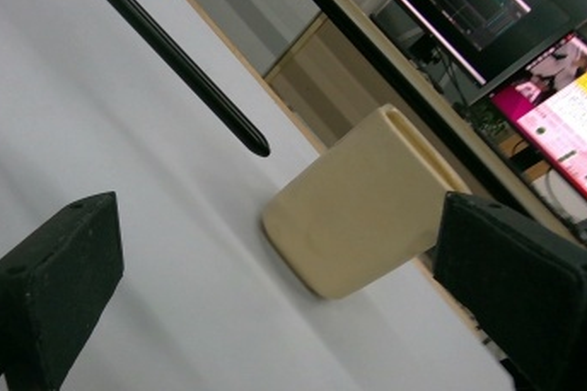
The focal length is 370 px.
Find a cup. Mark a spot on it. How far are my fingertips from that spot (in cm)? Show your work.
Where the fingertips would meet: at (276, 207), depth ≈ 11.2 cm
Cup: at (350, 219), depth ≈ 21.5 cm
Forward = object depth - fingertip depth = 21.5 - 11.2 = 10.3 cm
Right of the fingertips ≈ 5.2 cm
Down from the fingertips ≈ 1.3 cm
Distance = √(forward² + right² + down²) = √(10.3² + 5.2² + 1.3²) = 11.6 cm
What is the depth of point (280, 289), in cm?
22.9
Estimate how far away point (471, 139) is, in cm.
121.3
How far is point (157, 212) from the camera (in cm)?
20.0
